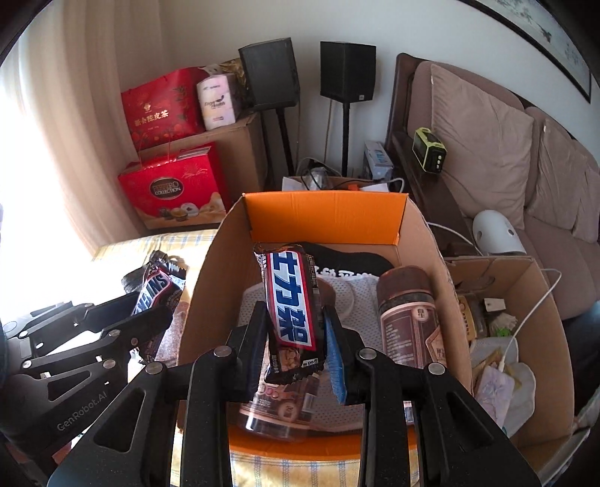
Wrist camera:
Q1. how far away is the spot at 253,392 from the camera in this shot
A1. 69 millimetres from the camera.

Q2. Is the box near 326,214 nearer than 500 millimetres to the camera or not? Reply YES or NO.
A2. YES

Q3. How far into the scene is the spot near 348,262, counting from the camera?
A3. The spot near 348,262 sits about 319 millimetres away.

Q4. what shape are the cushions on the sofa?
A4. they're roughly square with soft, rounded corners.

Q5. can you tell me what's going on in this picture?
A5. a black robot gripper is holding a wrapped snack bar over an open cardboard box with jars in it, in a living room with a sofa, two black speakers and some red packages by the curtain.

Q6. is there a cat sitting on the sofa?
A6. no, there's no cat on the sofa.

